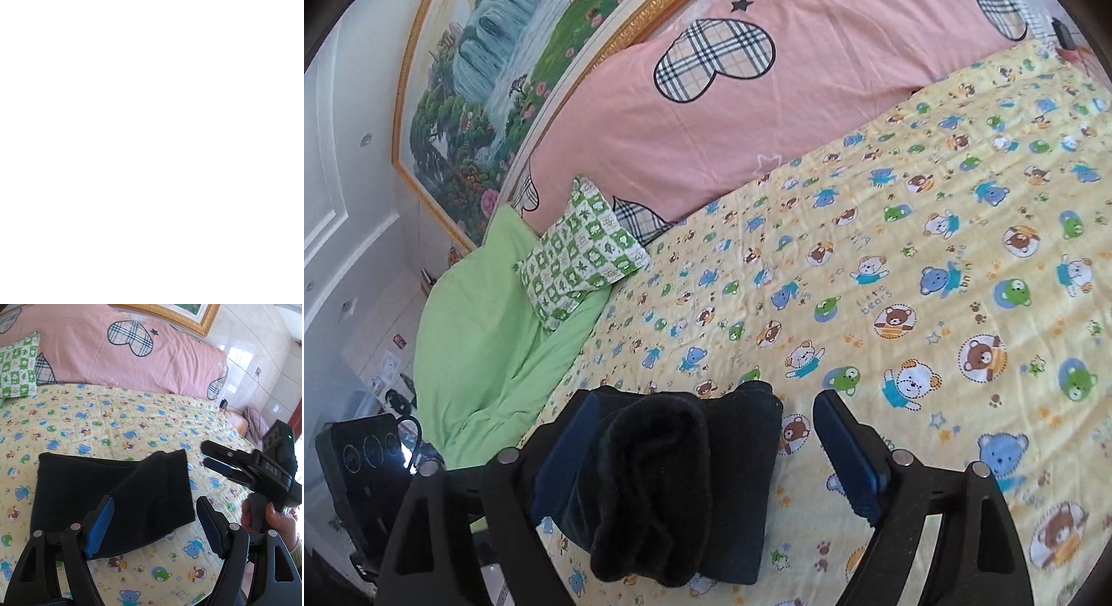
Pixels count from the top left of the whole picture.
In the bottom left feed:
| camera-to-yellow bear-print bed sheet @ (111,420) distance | 40.0 cm. |
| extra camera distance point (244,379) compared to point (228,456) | 85.6 cm. |
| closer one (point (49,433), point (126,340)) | Point (49,433). |
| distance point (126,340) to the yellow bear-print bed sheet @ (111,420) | 34.1 cm. |
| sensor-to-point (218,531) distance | 6.7 cm. |
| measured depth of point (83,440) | 32.2 cm. |
